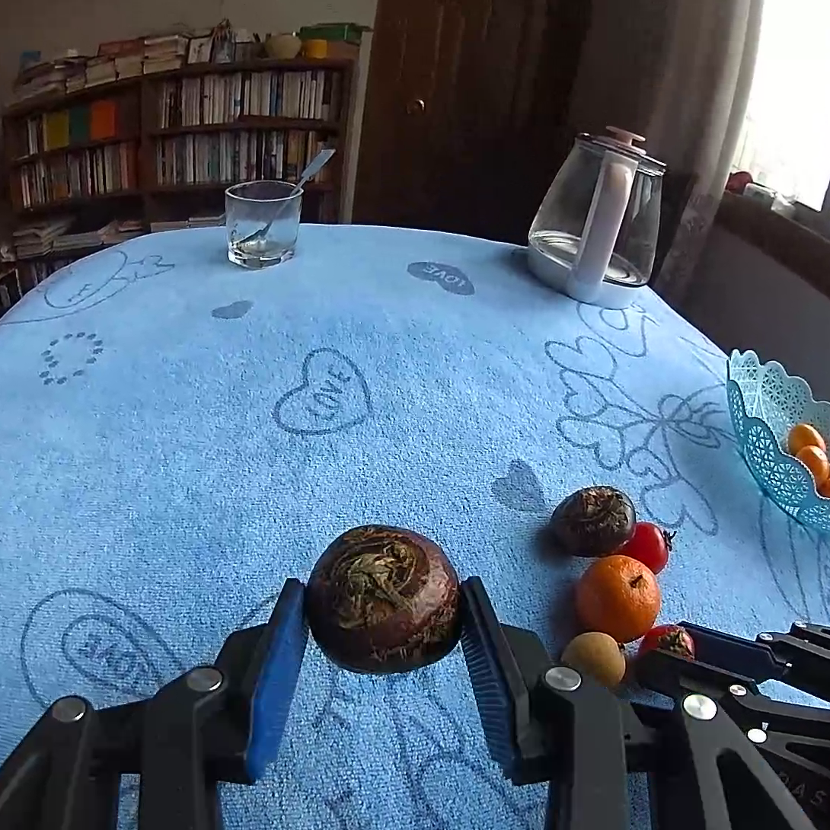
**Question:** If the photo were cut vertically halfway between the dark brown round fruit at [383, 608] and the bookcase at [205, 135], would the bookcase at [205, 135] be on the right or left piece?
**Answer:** Left.

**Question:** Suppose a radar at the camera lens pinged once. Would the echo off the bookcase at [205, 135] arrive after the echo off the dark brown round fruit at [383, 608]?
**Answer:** Yes.

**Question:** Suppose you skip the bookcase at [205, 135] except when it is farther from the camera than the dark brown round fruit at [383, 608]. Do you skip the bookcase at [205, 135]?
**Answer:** No.

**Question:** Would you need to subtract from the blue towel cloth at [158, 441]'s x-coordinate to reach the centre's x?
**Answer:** No.

